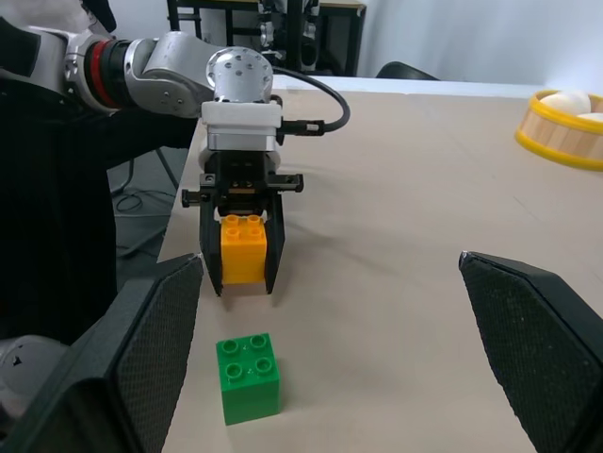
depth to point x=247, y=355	193 mm
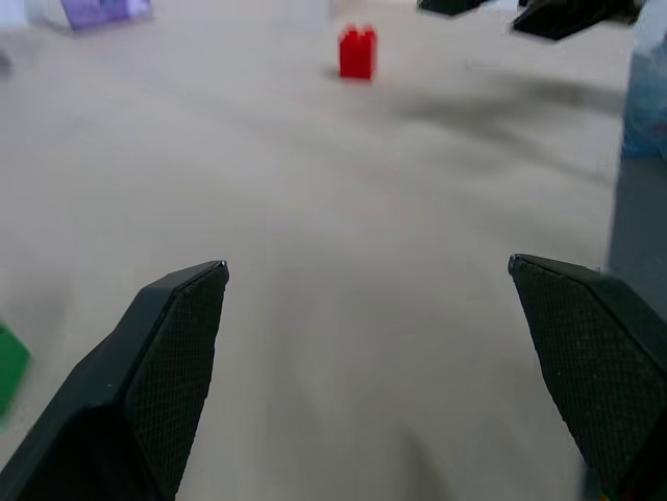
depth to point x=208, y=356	86 mm
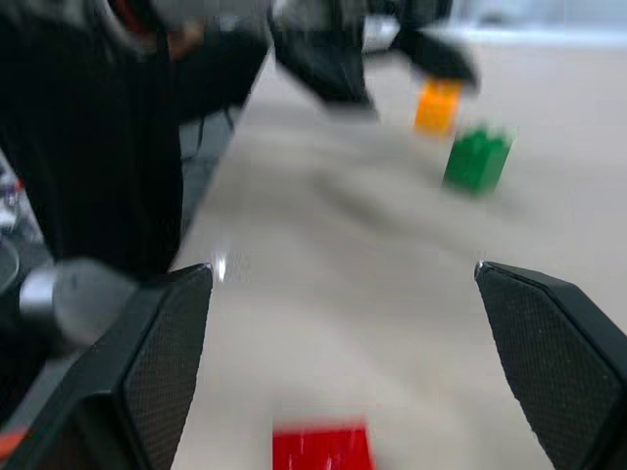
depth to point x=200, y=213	263 mm
